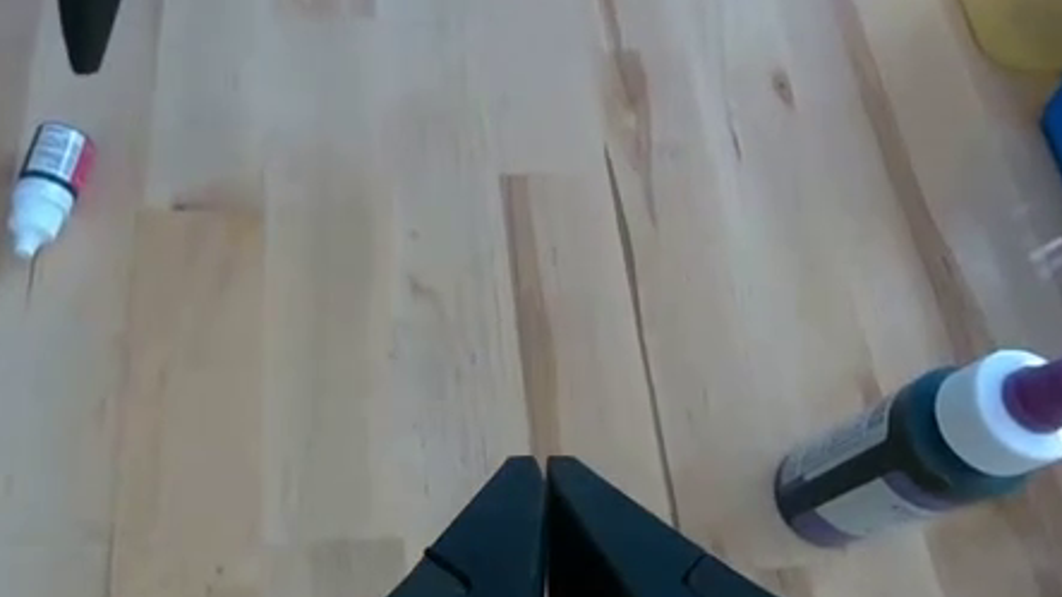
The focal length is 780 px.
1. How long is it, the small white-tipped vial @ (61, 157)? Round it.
about 5cm
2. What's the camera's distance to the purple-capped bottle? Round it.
about 19cm
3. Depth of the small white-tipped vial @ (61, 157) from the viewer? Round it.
about 27cm
